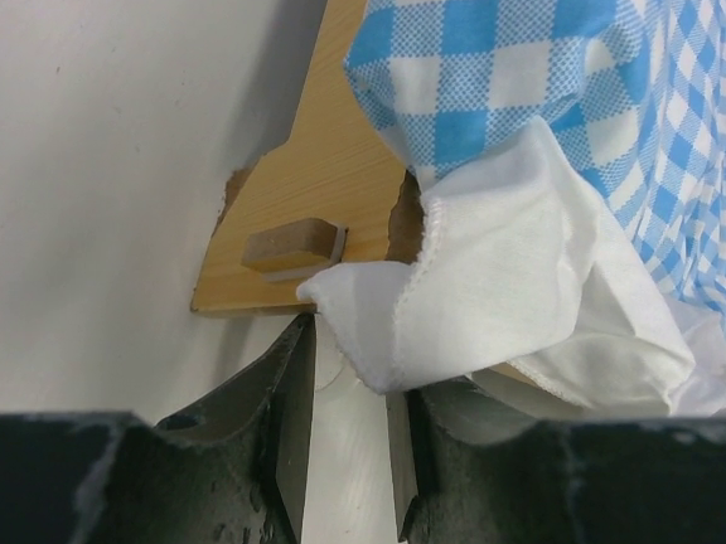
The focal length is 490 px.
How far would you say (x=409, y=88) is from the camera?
0.318 feet

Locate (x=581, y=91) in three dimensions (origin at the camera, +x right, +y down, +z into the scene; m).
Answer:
(0.041, -0.034, 0.091)

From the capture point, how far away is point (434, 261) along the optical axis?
0.080m

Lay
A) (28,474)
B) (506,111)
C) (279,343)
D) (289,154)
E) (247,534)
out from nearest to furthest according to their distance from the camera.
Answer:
(28,474)
(247,534)
(506,111)
(279,343)
(289,154)

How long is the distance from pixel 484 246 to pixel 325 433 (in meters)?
0.173

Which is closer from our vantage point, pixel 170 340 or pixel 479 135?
pixel 479 135

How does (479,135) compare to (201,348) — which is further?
(201,348)

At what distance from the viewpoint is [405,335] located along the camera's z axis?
0.272 ft

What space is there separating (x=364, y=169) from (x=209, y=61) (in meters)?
0.121

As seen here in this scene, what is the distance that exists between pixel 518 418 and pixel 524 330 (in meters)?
0.023

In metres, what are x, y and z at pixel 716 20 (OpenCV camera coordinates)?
(0.136, -0.097, 0.187)

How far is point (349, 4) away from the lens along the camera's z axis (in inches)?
7.18

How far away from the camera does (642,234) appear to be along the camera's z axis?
0.559 ft

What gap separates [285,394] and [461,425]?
32 millimetres

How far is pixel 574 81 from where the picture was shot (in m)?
0.088

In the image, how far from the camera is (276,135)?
0.230 m

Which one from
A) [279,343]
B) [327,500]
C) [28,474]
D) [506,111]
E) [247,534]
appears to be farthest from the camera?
[327,500]

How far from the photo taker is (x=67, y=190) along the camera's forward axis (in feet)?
0.555

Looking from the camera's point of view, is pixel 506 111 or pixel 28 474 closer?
pixel 28 474

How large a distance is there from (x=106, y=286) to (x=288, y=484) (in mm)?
125

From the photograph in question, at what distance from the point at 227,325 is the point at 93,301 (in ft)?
0.171

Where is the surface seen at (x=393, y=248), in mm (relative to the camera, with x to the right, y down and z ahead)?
(7, -6, 117)

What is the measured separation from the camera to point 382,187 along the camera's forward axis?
125mm
